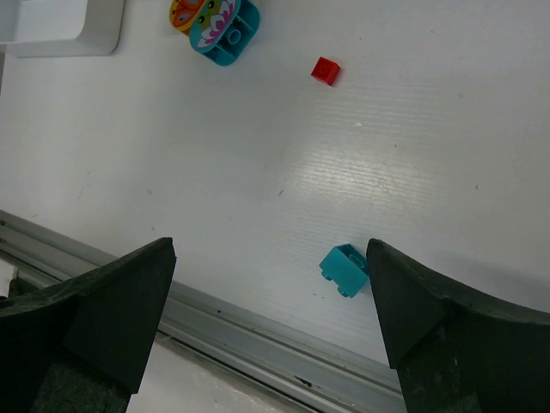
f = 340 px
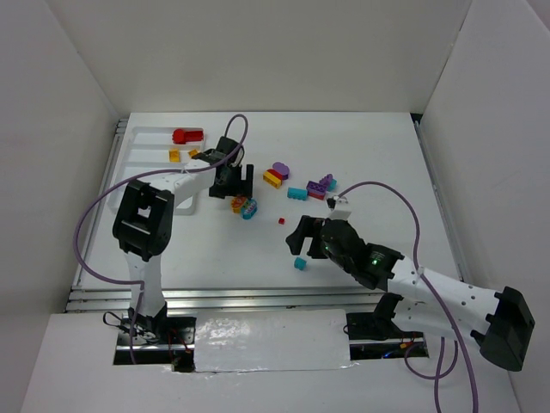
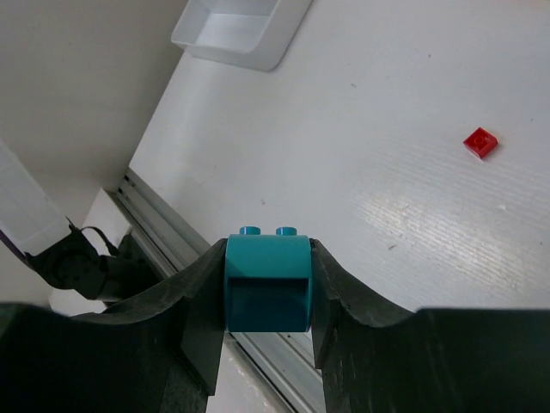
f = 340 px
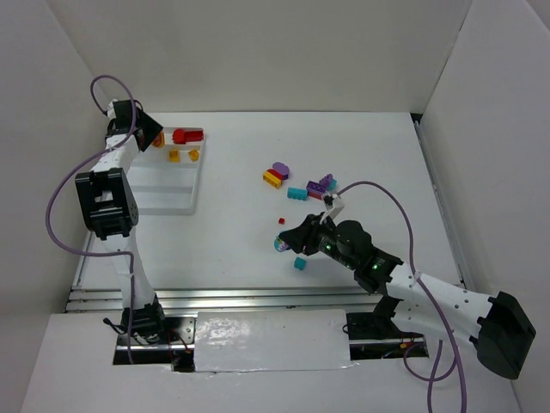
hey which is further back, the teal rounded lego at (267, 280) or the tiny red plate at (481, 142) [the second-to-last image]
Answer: The tiny red plate
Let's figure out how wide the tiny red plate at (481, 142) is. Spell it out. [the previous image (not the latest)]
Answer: Nineteen millimetres
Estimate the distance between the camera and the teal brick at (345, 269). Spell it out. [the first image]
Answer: Two hundred twenty-six millimetres
